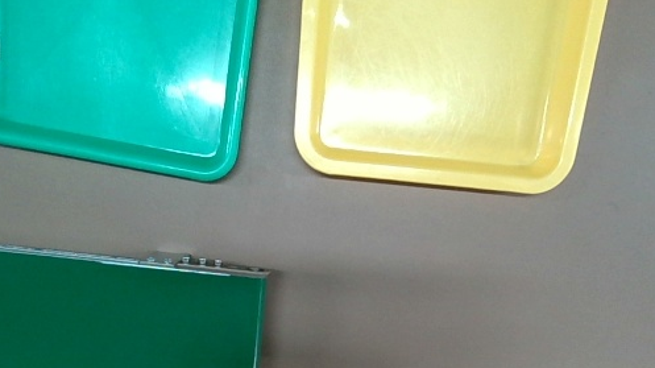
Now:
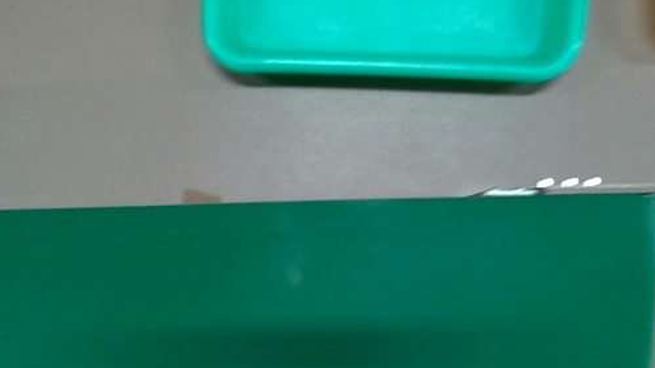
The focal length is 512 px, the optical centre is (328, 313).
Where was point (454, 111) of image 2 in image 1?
[156, 188]
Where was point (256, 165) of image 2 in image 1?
[7, 206]
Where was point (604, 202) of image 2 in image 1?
[220, 279]
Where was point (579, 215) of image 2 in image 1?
[203, 286]
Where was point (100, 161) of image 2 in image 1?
out of view
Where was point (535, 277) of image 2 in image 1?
[173, 323]
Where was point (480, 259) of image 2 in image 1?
[135, 306]
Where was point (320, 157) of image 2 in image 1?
[56, 207]
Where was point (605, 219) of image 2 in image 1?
[221, 291]
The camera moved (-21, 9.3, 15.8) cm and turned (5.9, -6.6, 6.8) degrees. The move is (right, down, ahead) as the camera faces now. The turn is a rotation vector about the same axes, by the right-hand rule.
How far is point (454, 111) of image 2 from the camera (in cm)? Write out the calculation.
Same point in image 1: (156, 188)
Lens distortion: small
Without the rotation = (156, 188) rotated by (-5.9, 6.6, -6.8) degrees = (212, 262)
Shift in x = 212 - 454 = -242 px
Pixels from centre = 212 - 328 = -116 px
Depth = (focal length × move right - pixels from centre × move ahead) / shift = (512 × (-21) - (-116) × 15.8) / (-242) = (-10752 - (-1832.8)) / (-242) = -8919.2 / (-242) = 36.9 cm
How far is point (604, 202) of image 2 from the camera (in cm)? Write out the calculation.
Same point in image 1: (220, 279)
Lens distortion: small
Without the rotation = (220, 279) rotated by (-5.9, 6.6, -6.8) degrees = (280, 341)
Shift in x = 280 - 604 = -324 px
Pixels from centre = 280 - 328 = -48 px
Depth = (focal length × move right - pixels from centre × move ahead) / shift = (512 × (-21) - (-48) × 15.8) / (-324) = (-10752 - (-758.4)) / (-324) = -9993.6 / (-324) = 30.8 cm
